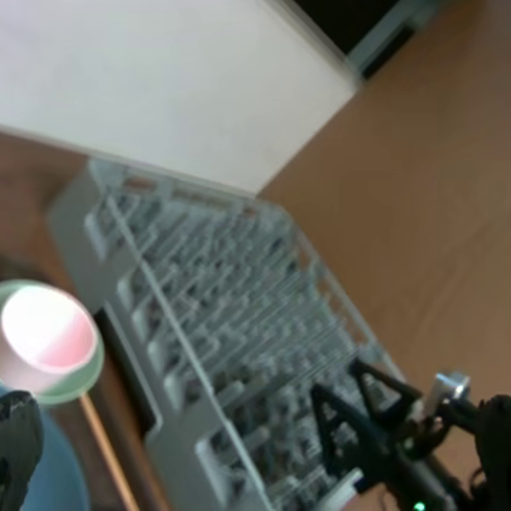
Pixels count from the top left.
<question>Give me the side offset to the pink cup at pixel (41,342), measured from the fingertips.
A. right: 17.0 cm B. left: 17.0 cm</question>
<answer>B. left: 17.0 cm</answer>
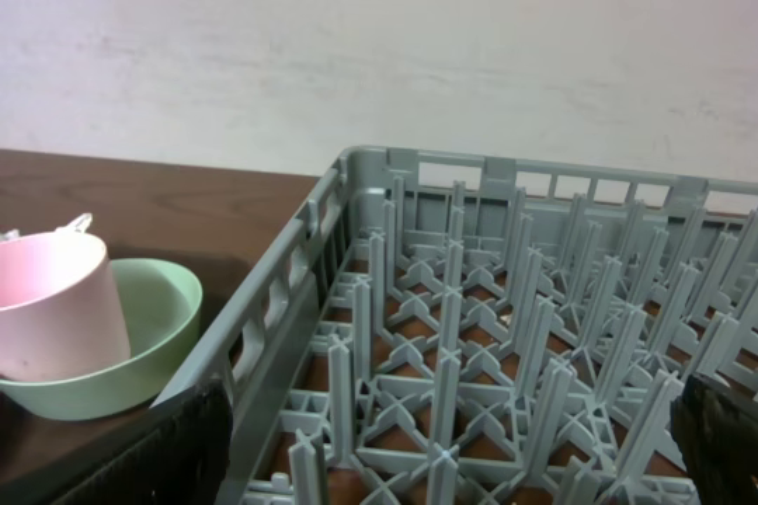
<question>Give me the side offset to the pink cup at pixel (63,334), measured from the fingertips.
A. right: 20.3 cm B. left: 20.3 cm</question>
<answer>B. left: 20.3 cm</answer>
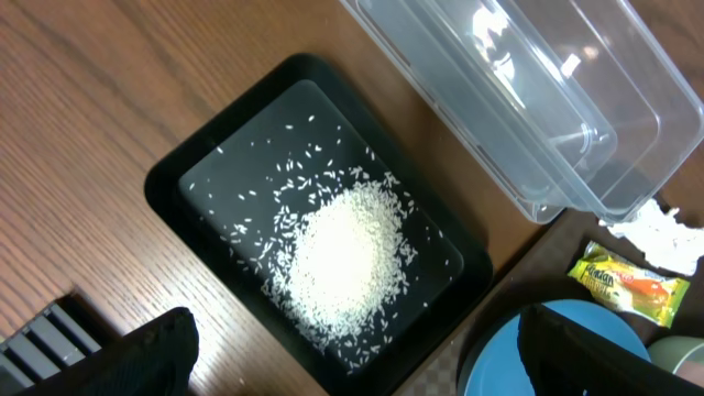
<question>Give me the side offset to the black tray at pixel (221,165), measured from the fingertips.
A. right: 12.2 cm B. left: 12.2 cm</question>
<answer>B. left: 12.2 cm</answer>
